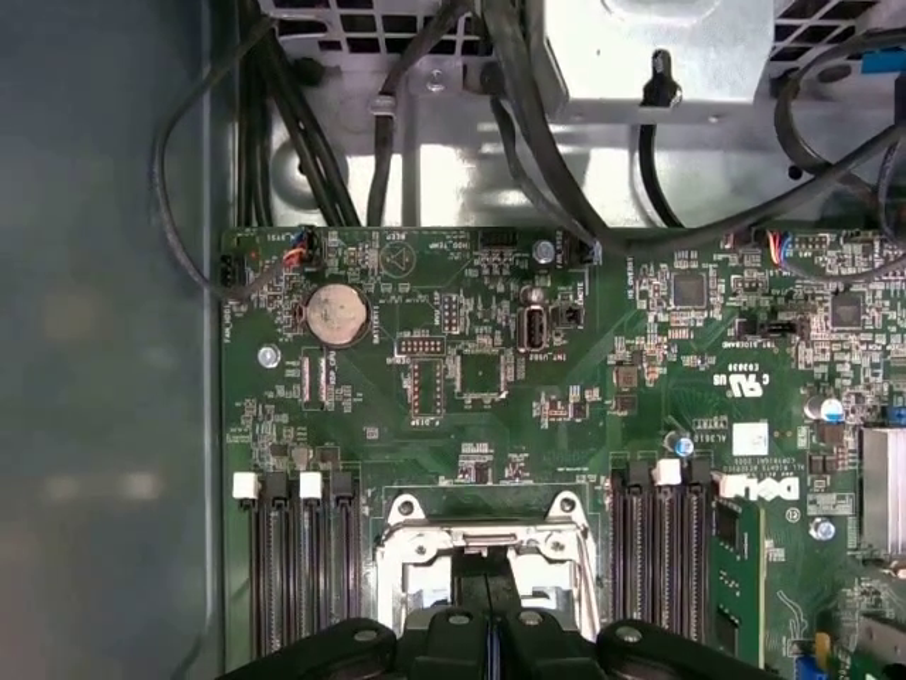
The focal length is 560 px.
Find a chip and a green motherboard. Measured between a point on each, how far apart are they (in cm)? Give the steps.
Chip: at (847, 303), depth ≈ 20.0 cm
Green motherboard: at (476, 371), depth ≈ 19.5 cm
Difference in the image plane ≈ 13.6 cm
Depth difference = 20.0 − 19.5 = 0.5 cm
Distance = √(difference in the image plane² + depth difference²) = √(13.6² + 0.5²) = 13.6 cm
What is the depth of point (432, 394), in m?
0.194
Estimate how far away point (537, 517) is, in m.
0.195
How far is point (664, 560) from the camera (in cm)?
19.3
